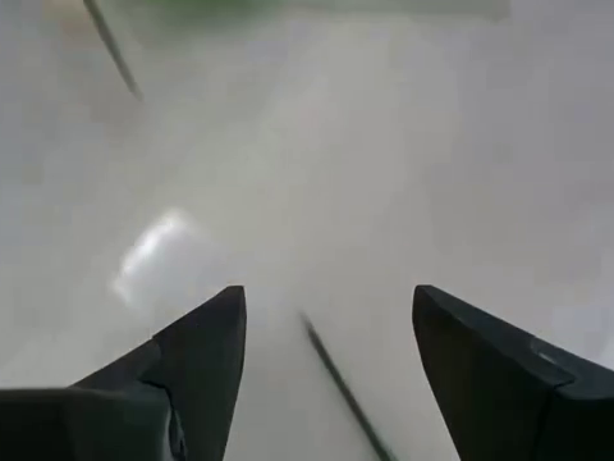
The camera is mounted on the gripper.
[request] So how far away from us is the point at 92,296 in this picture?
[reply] approx. 203 millimeters
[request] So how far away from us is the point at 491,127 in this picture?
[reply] approx. 314 millimeters
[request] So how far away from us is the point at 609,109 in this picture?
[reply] approx. 360 millimeters
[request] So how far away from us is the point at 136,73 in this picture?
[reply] approx. 237 millimeters
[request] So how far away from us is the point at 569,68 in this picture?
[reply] approx. 356 millimeters
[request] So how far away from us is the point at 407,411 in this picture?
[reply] approx. 240 millimeters
